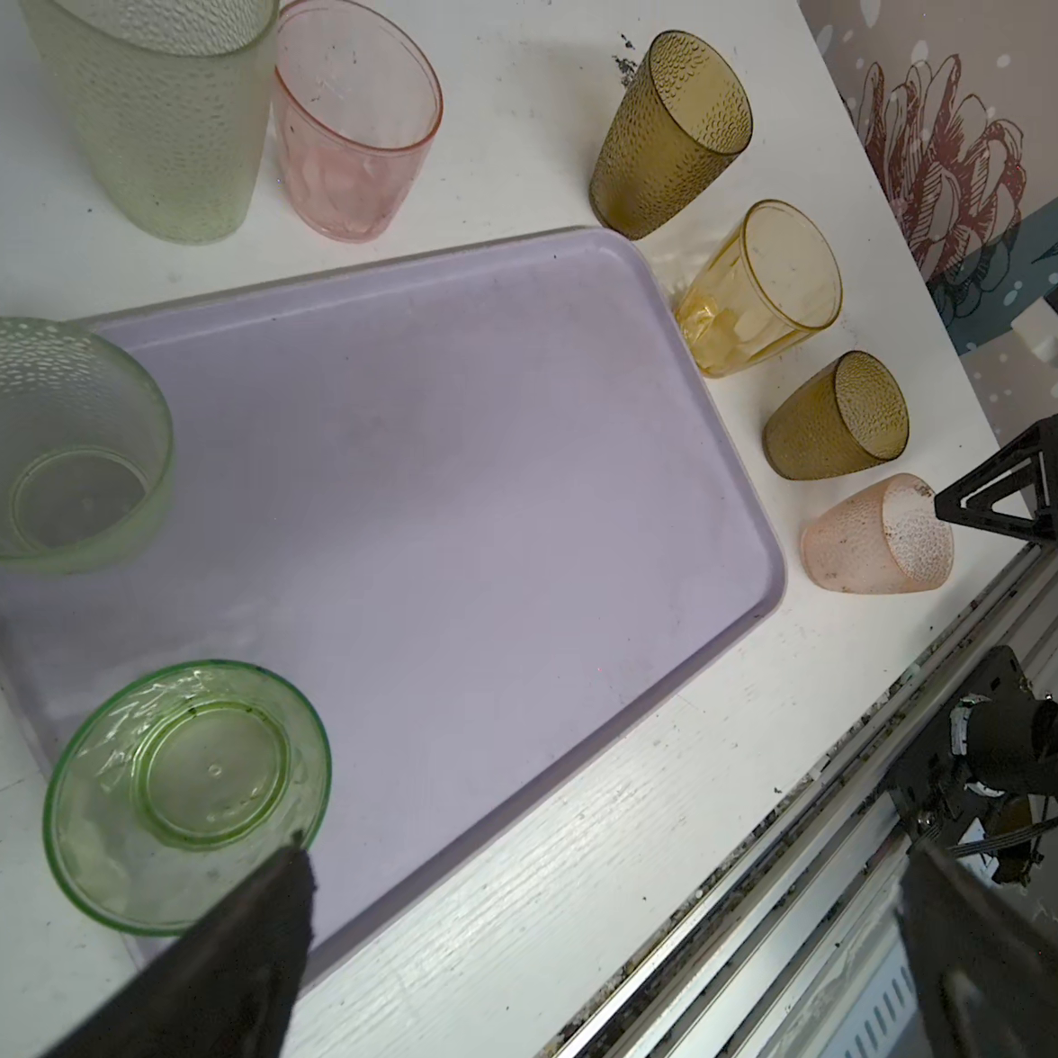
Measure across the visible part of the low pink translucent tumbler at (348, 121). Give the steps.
True span ≈ 7.3 cm
Edges: (276, 121), (440, 121)
Span in the image = 440 − 276 = 164 px
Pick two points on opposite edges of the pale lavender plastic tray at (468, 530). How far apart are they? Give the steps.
True span ≈ 28.0 cm
Edges: (177, 305), (561, 780)
Span in the image = √((561 − 177)² + (780 − 305)²) = 611 px
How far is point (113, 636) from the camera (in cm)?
24.4
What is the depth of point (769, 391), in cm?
47.4
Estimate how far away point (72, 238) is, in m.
0.271
